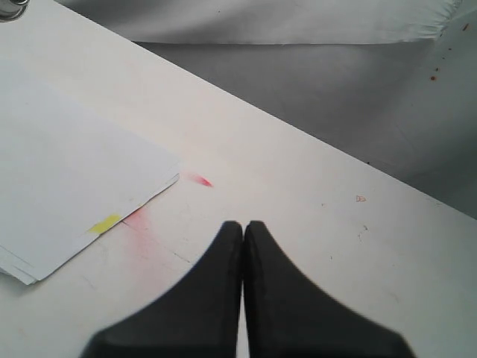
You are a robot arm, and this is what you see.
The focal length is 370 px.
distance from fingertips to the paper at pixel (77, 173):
30.8 centimetres.
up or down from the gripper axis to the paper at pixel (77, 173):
Down.
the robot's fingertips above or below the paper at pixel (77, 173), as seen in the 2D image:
Below.
